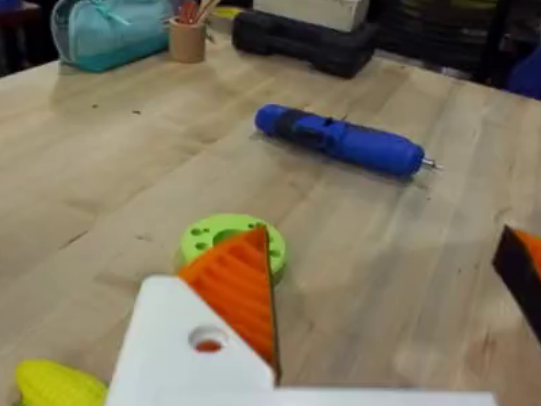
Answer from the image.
Prompt: Let me know the length of the blue screwdriver.
(A) 41.3cm
(B) 23.4cm
Response: (B)

Prompt: Would you say the blue screwdriver or the lime-green holed disc is farther from the camera?
(A) the lime-green holed disc
(B) the blue screwdriver
Response: (B)

Prompt: I'd like to know the width of the blue screwdriver.
(A) 2.5cm
(B) 7.9cm
(C) 14.2cm
(D) 4.4cm
Response: (D)

Prompt: How far is the blue screwdriver at x=363, y=145 away from the lime-green holed disc at x=218, y=226?
(A) 8.8cm
(B) 5.5cm
(C) 14.2cm
(D) 22.8cm
Response: (D)

